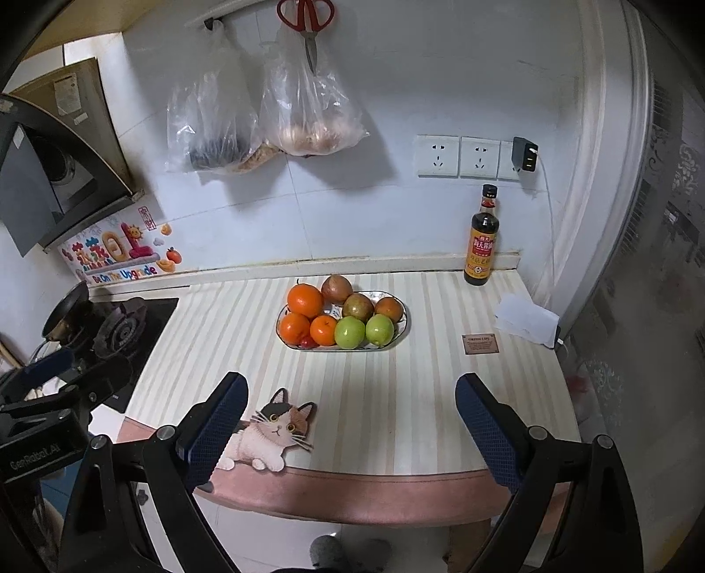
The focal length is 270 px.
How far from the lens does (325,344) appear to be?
0.542 metres

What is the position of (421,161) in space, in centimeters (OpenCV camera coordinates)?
(14.8, -28.7, 50.0)

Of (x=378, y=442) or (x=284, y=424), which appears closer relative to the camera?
(x=378, y=442)

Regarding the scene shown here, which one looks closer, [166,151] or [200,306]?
[166,151]

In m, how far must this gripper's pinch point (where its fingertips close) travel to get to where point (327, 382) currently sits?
0.404

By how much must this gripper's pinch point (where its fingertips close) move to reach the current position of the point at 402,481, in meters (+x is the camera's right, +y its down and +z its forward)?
(0.082, 0.253, 0.233)

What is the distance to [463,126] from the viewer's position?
1.418ft

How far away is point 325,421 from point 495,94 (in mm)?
709

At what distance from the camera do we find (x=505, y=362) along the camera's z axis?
47.9 cm

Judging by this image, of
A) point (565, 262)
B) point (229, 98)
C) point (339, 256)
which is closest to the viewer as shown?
point (229, 98)

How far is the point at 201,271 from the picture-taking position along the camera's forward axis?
77.3 centimetres

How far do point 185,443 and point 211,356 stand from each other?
60.0cm

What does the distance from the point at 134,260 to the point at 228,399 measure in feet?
3.295

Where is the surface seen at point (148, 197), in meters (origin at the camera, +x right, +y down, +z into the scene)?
(-0.568, -0.290, 0.577)

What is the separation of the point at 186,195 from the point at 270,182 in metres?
0.247

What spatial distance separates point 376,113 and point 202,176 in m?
0.427

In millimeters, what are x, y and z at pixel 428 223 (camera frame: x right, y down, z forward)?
(186, -180, 613)

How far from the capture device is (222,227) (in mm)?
659

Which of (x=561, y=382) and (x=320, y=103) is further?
(x=561, y=382)

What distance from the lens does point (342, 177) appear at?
54.9cm

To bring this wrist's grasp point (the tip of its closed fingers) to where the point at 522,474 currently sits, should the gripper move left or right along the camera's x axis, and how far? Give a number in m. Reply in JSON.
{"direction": "right", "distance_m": 0.050}

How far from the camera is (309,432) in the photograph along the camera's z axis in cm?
44.4

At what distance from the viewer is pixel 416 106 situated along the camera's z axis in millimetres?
416

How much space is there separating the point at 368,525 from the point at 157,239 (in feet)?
2.995

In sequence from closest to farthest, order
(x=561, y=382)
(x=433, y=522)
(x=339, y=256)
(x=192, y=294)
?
(x=433, y=522)
(x=561, y=382)
(x=339, y=256)
(x=192, y=294)

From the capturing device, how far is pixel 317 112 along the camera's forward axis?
360 millimetres

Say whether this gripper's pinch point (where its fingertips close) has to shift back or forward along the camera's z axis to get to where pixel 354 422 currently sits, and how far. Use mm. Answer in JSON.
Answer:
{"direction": "forward", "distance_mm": 318}
